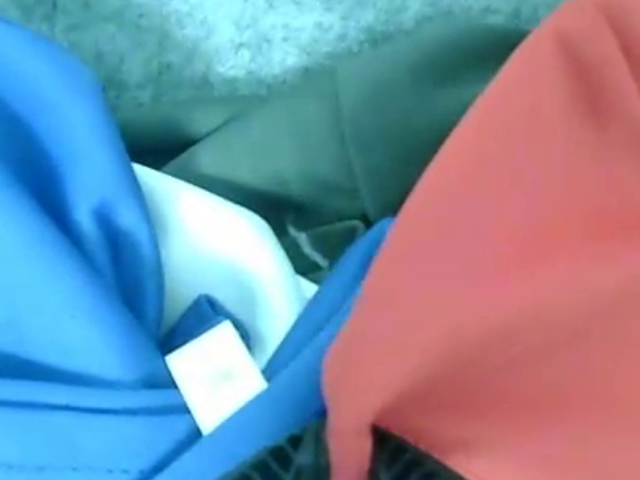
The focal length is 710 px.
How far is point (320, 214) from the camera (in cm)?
15.9
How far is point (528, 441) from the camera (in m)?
0.15
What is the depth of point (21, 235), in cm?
12.9
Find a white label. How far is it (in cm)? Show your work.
Position in the image: (216, 373)
Edge pixels: (194, 339), (236, 410)
Size in pixels = √((236 - 194)² + (410 - 339)²) = 82 px
Physical size ≈ 1.5 cm
Distance from the camera = focal length · physical size / size in pixels = 710 · 1.5 / 82 = 13.0 cm
